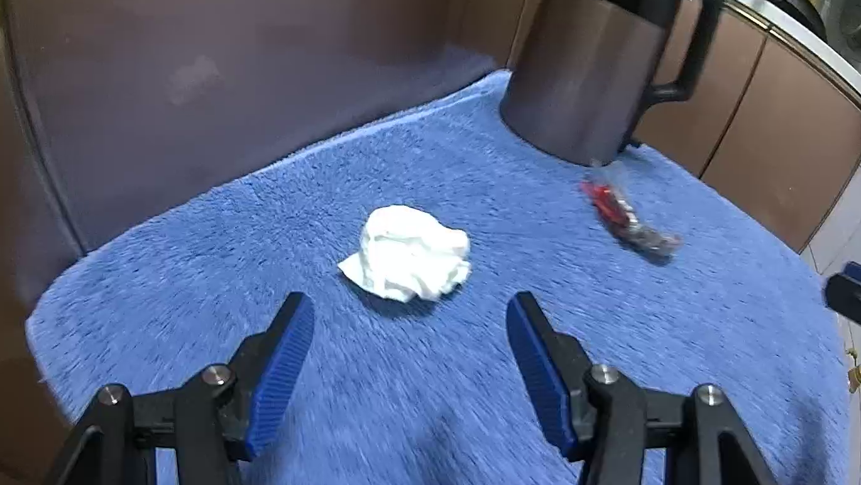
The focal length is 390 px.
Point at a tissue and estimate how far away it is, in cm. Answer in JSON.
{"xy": [407, 253], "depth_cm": 20.5}
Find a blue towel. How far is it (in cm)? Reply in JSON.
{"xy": [416, 434], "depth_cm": 15.2}
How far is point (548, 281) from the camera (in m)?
0.239
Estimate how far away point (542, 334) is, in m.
0.090
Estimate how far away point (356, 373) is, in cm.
17.1
